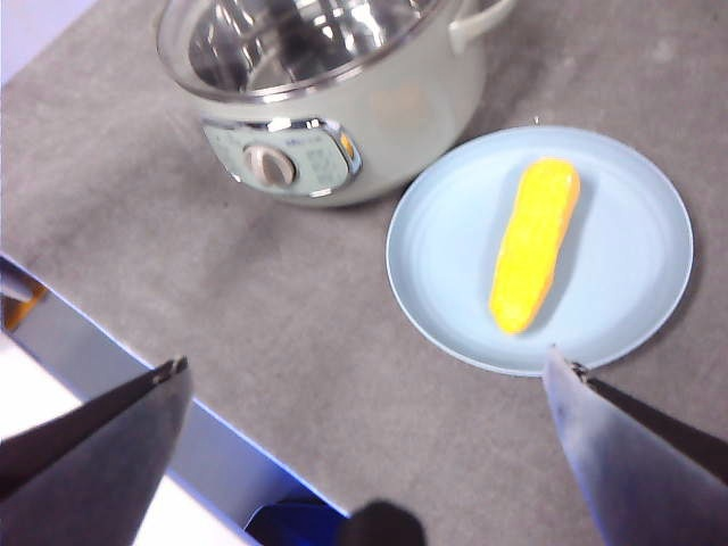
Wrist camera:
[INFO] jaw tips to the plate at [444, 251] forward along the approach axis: 253mm
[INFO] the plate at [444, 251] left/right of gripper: right
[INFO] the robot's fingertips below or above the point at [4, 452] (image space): above
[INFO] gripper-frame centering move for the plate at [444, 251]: 55mm right / 55mm down
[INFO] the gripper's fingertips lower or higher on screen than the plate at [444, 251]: lower
